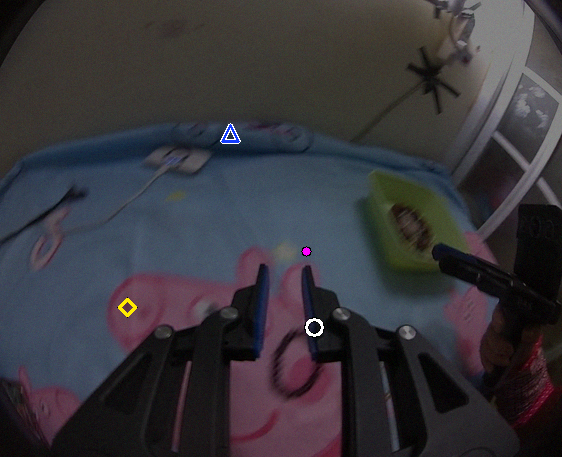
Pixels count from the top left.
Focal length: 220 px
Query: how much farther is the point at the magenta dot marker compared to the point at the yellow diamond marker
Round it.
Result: ~4 inches
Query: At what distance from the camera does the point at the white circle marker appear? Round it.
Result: ~3 inches
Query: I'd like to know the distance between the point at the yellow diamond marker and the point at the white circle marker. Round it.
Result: ~7 inches
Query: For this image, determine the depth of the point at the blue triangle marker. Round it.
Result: ~12 inches
